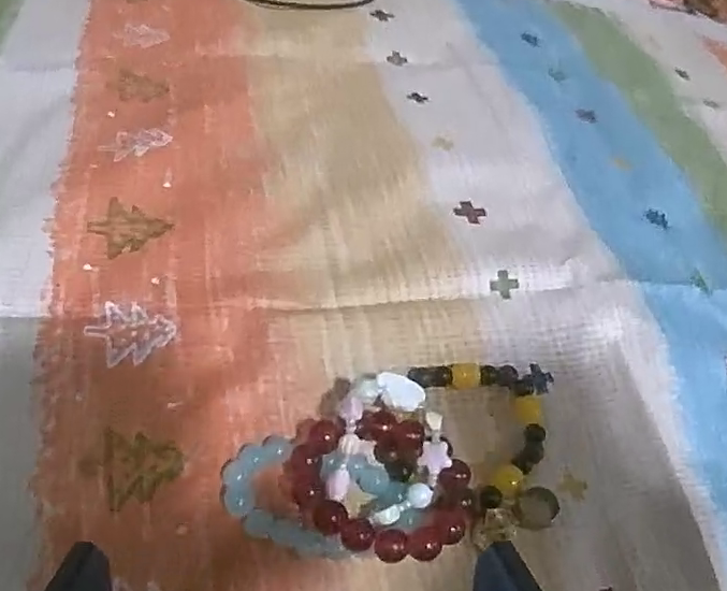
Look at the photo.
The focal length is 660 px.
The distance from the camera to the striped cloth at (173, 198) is three hundred forty-one millimetres.
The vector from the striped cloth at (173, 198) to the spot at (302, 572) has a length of two hundred seven millimetres.
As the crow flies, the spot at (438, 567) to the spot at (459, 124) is two hundred ninety-five millimetres.
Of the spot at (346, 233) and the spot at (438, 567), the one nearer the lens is the spot at (438, 567).
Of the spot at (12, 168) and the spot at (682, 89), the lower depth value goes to the spot at (12, 168).
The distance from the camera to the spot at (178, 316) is two hundred ninety-three millimetres.
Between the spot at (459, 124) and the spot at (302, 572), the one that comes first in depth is the spot at (302, 572).
